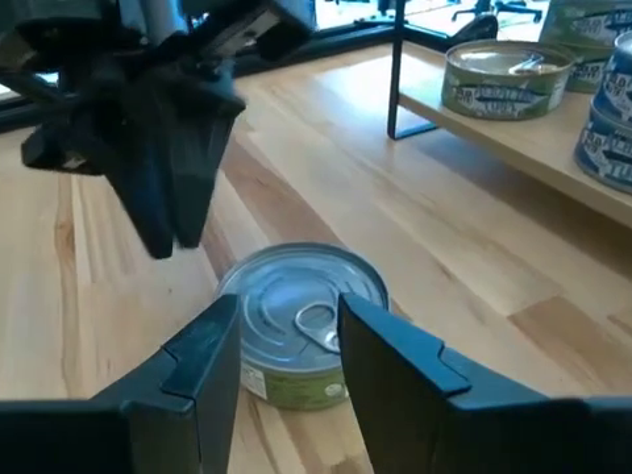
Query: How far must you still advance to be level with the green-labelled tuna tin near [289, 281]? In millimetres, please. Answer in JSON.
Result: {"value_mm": 101}
